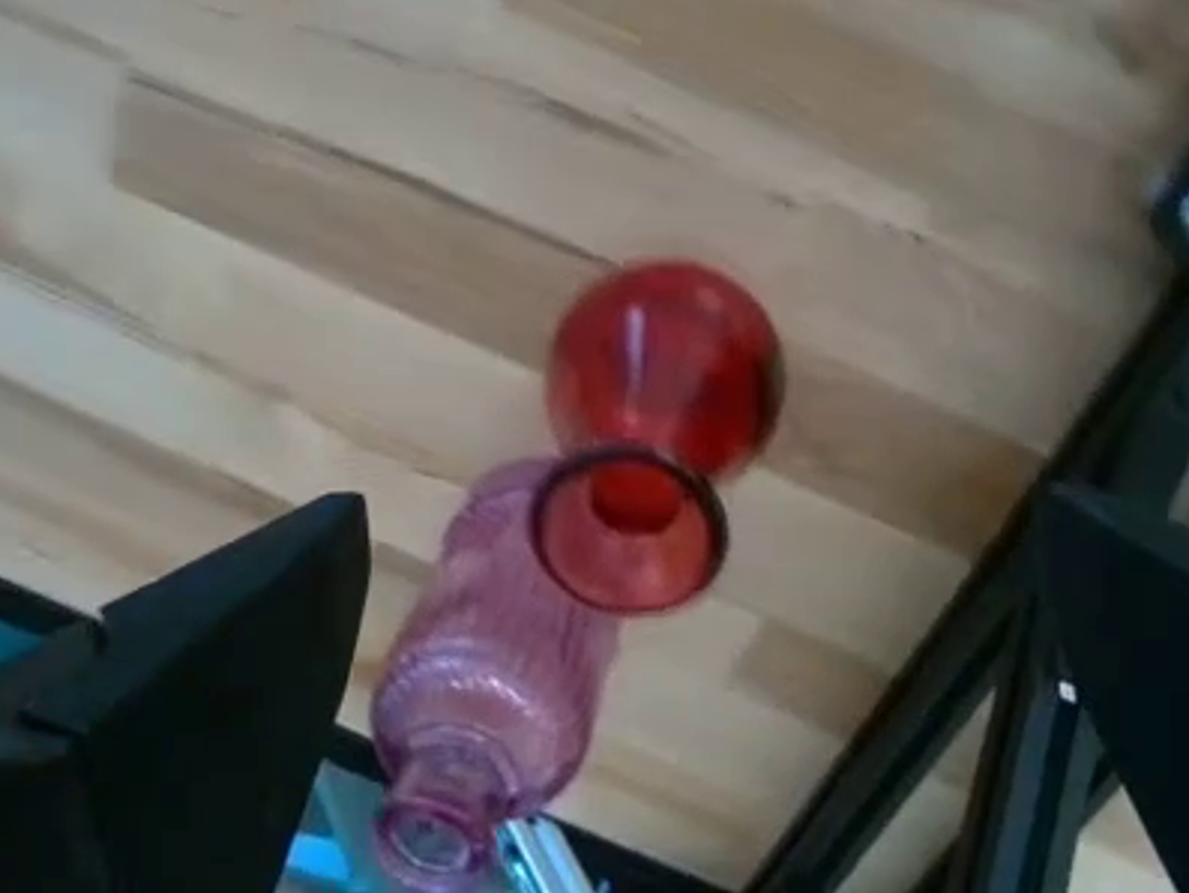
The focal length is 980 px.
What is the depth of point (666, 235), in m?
0.288
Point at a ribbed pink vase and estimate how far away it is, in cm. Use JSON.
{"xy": [504, 648], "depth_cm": 25.3}
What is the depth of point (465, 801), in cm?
23.3
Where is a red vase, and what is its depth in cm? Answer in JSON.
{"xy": [663, 373], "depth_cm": 25.4}
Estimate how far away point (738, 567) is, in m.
0.331
